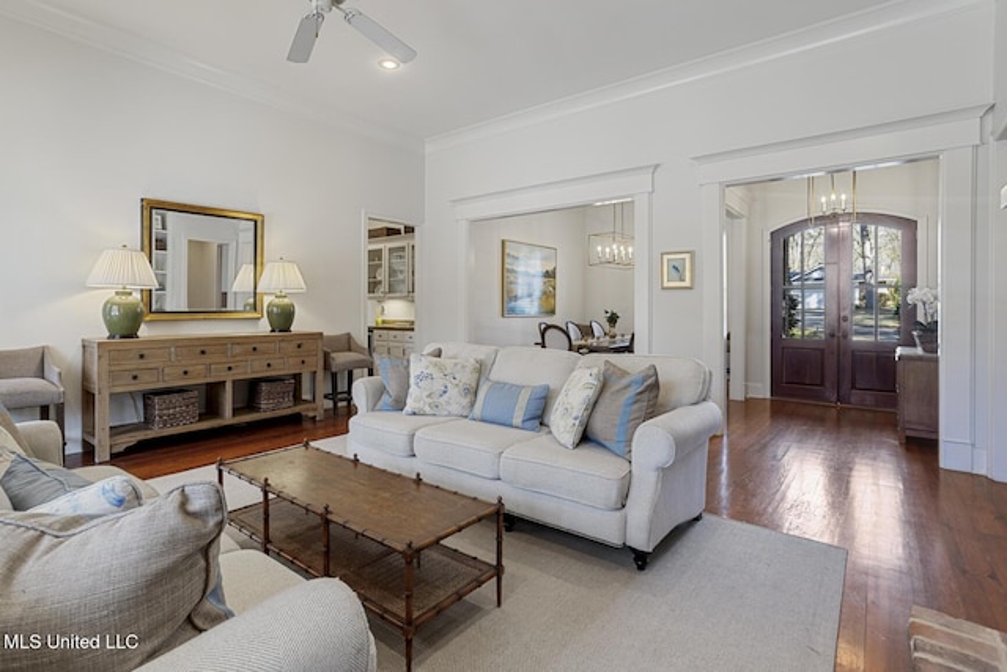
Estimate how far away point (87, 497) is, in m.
0.883
